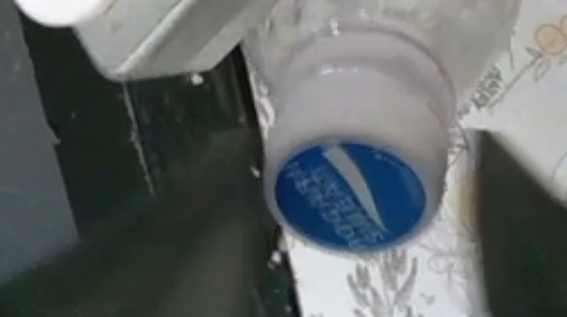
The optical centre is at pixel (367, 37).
Q: How is the bottle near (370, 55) positioned relative to the camera? Give its x, y, z in cm, where the axes are x right, y down, z forward.
A: 0.0, 0.3, 15.1
